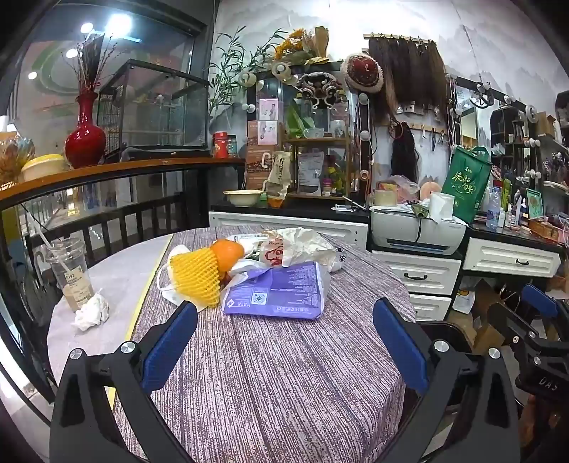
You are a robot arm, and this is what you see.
How far does the camera sit from pixel <434, 86>? Report lengths in centimeters.
=> 76.7
Range to pixel <133, 190>? Report lengths in centimeters.
=> 121.3
I need the depth offset of pixel <372, 111> relative to pixel <364, 270>, please. Report lengths in centimeters.
=> 51.4
Estimate the real-world distance between pixel <434, 86> and pixel <364, 270>. Report lengths in centimeters.
=> 116.4
